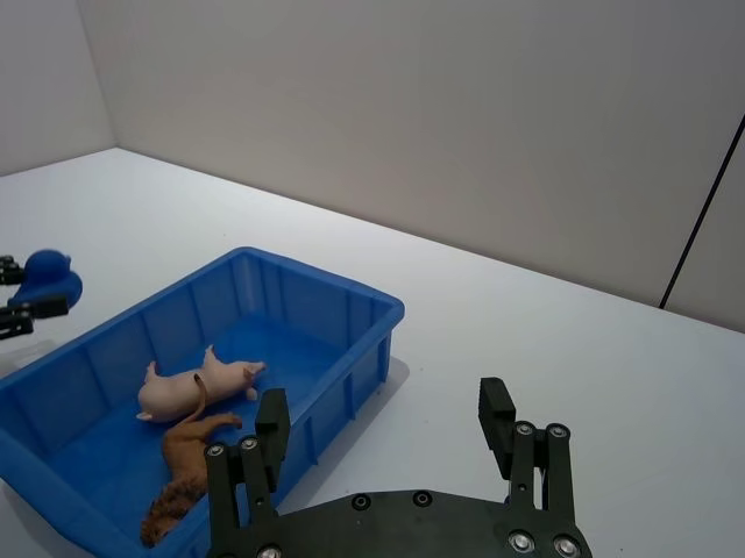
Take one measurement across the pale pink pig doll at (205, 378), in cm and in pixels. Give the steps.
Physical span ≈ 9.3 cm
Edge pixels: (138, 396), (265, 364)
Span in pixels = √((265 − 138)² + (396 − 364)²) = 131 px
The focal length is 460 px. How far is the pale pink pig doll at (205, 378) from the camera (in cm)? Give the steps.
Depth = focal length × physical span ÷ span in pixels = 460 × 9.3 ÷ 131 = 32.7 cm
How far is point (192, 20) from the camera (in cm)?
63.6
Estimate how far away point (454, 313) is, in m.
0.468
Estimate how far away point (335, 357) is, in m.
0.408
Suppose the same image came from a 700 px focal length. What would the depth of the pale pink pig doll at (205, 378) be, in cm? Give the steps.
Depth = focal length × physical span ÷ span in pixels = 700 × 9.3 ÷ 131 = 49.7 cm
